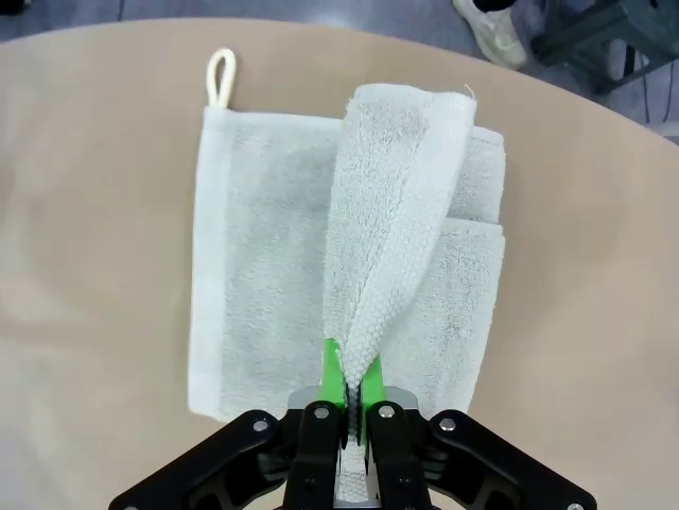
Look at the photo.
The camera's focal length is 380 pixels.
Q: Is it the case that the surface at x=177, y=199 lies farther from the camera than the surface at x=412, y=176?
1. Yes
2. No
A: 1
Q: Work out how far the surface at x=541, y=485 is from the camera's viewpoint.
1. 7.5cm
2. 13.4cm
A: 1
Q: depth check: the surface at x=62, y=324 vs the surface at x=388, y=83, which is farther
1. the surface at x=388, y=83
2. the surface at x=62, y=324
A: 2
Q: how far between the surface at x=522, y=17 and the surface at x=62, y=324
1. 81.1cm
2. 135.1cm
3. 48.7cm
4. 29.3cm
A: 2
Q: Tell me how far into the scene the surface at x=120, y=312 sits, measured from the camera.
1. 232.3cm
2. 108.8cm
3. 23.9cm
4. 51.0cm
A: 3
